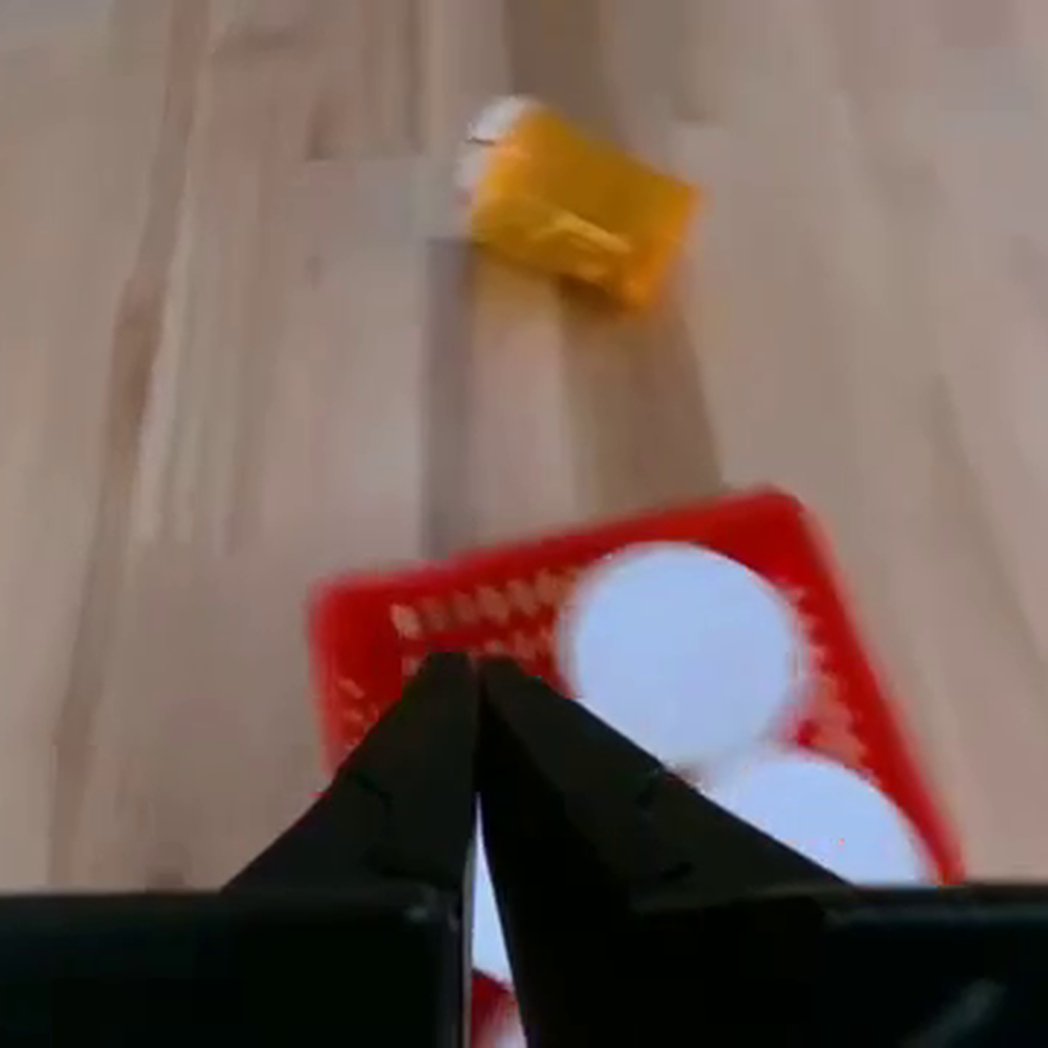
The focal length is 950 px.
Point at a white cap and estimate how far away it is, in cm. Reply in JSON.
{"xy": [679, 627], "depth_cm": 18.6}
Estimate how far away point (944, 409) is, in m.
0.281
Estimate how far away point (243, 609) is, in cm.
27.1
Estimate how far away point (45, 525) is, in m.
0.289
